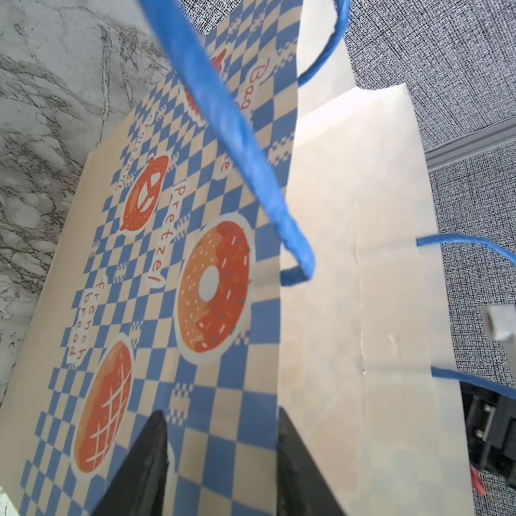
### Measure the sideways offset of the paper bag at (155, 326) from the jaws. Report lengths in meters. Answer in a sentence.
The lateral shift required before the jaws line up with the paper bag at (155, 326) is 0.02 m left.

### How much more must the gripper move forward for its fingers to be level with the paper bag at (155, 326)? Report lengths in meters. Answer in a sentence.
For the fingertips to be even with the paper bag at (155, 326), the arm must advance 0.04 m.

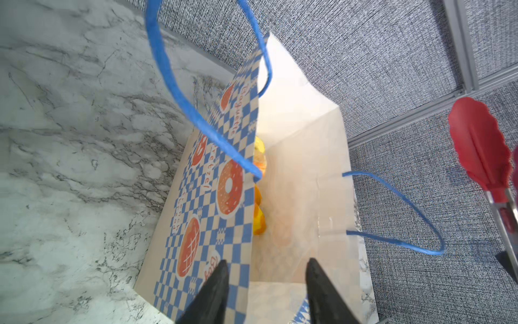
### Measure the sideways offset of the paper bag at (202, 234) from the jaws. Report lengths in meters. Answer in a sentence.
The lateral shift required before the jaws line up with the paper bag at (202, 234) is 0.06 m left.

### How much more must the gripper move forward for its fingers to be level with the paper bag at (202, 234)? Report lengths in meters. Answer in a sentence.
For the fingertips to be even with the paper bag at (202, 234), the arm must advance 0.06 m.

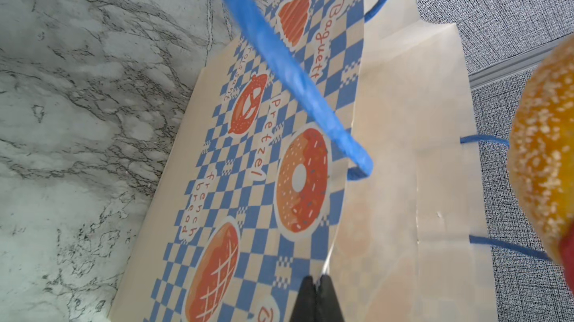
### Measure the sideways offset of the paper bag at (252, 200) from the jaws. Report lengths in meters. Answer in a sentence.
The lateral shift required before the jaws line up with the paper bag at (252, 200) is 0.03 m left.

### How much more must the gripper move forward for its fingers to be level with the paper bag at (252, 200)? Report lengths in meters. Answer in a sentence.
For the fingertips to be even with the paper bag at (252, 200), the arm must advance 0.04 m.

